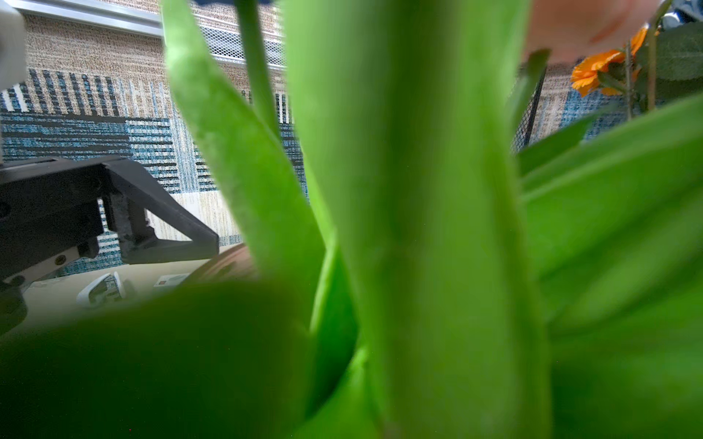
depth of the surface at <109, 86>
43.8cm
quick check: the surface at <64, 187> or the surface at <132, 62> closer to cam?
the surface at <64, 187>
How far from the camera would you say the surface at <214, 345> is?
5.3cm
How far is the surface at <64, 187> located from the surface at <535, 112>?
52.1cm
Tell me how far into the scene the surface at <127, 137> sits, measured from the camera.
47.1cm
In the actual world, the surface at <214, 345> is how far from the surface at <149, 114>?
59.0cm
